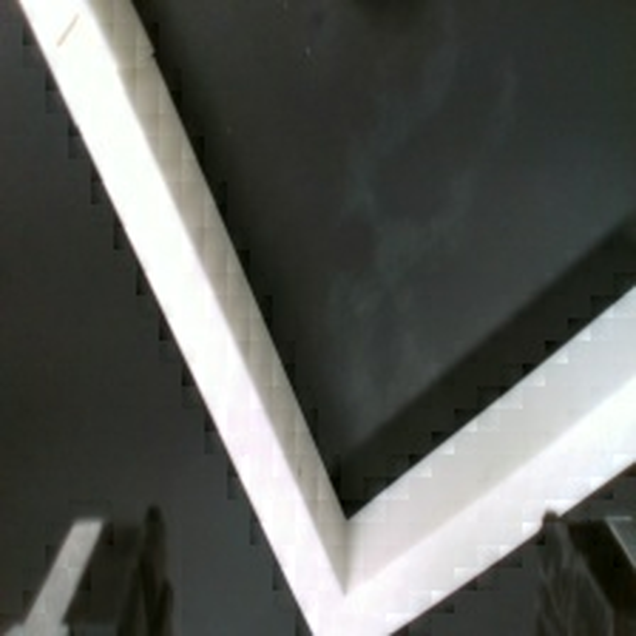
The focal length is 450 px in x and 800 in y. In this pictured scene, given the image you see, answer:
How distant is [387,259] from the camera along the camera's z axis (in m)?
0.193

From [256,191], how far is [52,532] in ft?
0.527

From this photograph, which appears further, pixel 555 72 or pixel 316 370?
pixel 316 370

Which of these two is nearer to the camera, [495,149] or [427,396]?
[495,149]

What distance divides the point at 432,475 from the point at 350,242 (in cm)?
7.1

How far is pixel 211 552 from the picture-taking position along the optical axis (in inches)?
9.37

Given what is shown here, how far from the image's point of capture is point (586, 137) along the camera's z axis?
6.91 inches

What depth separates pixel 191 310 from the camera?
0.175m

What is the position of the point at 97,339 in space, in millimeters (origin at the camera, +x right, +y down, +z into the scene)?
(-107, 7, 214)

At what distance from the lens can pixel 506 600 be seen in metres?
0.232

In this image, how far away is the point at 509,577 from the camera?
228mm

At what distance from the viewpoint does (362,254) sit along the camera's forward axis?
0.635 ft

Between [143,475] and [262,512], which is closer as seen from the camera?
[262,512]

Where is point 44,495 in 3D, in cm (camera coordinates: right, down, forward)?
(-14.7, 5.4, 23.8)

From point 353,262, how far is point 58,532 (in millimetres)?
182

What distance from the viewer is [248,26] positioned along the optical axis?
6.95 inches

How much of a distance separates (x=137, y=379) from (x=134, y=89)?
86 millimetres

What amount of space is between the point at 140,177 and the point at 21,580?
177 mm

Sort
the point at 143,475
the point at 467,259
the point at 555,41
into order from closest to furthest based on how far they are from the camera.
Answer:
the point at 555,41 < the point at 467,259 < the point at 143,475

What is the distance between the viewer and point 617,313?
7.33 inches

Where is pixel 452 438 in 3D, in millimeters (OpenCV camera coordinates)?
(60, 33, 208)

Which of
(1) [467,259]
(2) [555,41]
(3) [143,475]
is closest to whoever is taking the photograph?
(2) [555,41]

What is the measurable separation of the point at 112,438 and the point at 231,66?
4.86 inches
